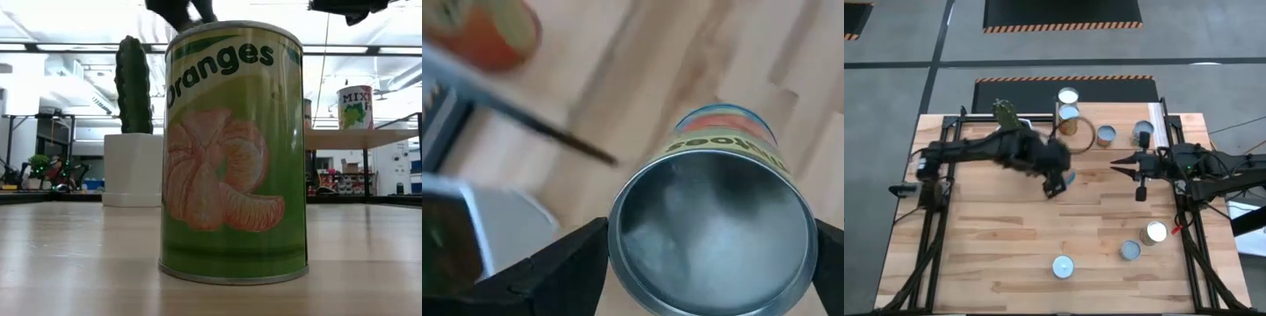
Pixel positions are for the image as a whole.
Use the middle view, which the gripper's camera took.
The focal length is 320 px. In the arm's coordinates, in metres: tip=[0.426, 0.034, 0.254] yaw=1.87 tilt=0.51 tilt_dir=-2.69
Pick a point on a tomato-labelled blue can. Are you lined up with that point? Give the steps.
Tomato-labelled blue can: at (712, 241)
Where the gripper would land: (707, 231)
Error right in the picture ~ 0.002 m
Error up in the picture ~ -0.004 m
Picture right, in the arm's axes = (cos(yaw), sin(yaw)) = (cos(1.87), sin(1.87)) = (-0.295, 0.956)
Picture up, in the arm's axes = (-sin(yaw), cos(yaw)) = (-0.956, -0.295)
Move = error right * picture right + error up * picture up = 0.002 * (-0.295, 0.956) + (-0.004) * (-0.956, -0.295) = (0.003, 0.003) m
Goal = tip + move = (0.426, 0.034) + (0.003, 0.003) = (0.429, 0.037) m
Distance to move = sqrt(0.003**2 + 0.003**2) = 0.004 m
Lined up (within 0.02 m)? 0.004 < 0.02, so yes
